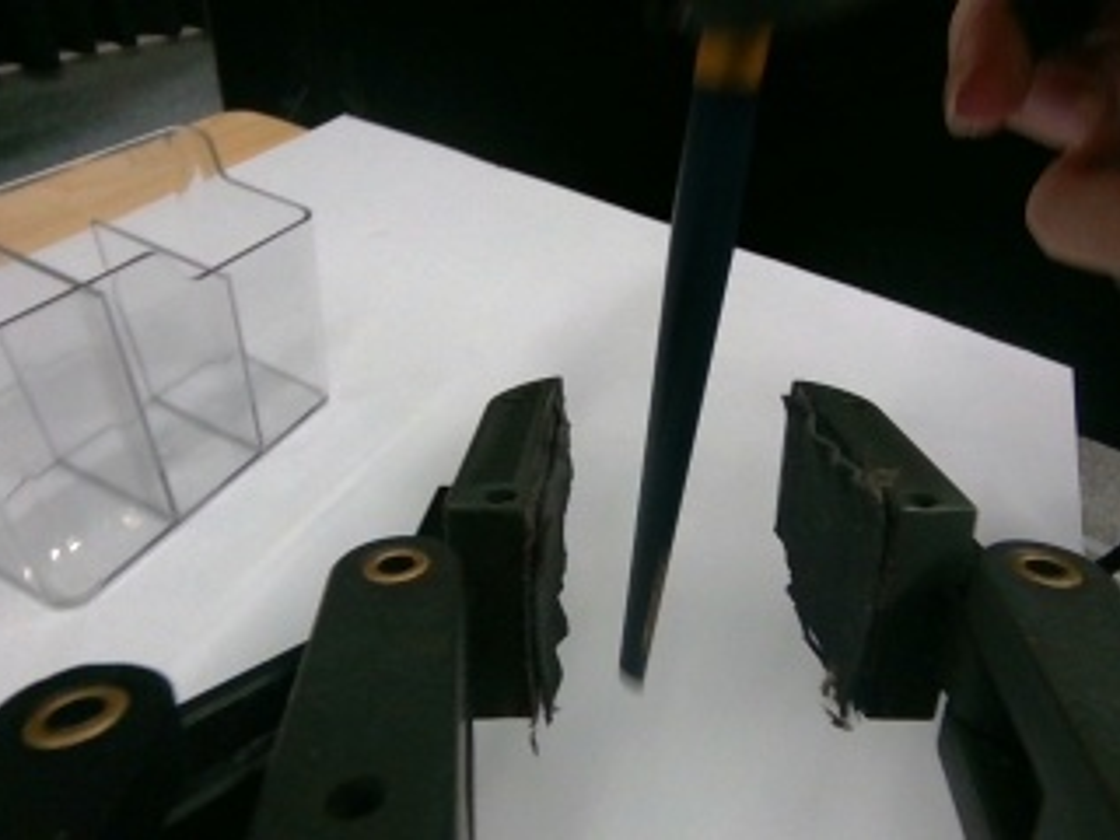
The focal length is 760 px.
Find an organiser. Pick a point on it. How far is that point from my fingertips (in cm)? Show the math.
Where the fingertips would meet: at (670, 471), depth ≈ 11.4 cm
Organiser: at (92, 327), depth ≈ 20.3 cm
Ahead = object depth - fingertip depth = 20.3 - 11.4 = 8.9 cm
Right of the fingertips ≈ -14.8 cm
Down from the fingertips ≈ -3.3 cm
Total distance = sqrt(ahead^2 + right^2 + down^2) = sqrt(8.9^2 + (-14.8)^2 + (-3.3)^2) = 17.6 cm
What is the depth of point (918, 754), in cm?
24.6
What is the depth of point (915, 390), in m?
0.397
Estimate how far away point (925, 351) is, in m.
0.426
